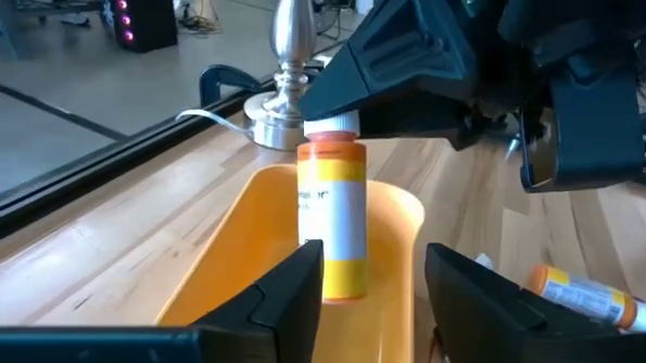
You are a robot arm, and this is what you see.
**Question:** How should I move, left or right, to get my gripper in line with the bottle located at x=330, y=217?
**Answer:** Left

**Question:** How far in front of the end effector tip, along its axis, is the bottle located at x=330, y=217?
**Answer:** 48 millimeters

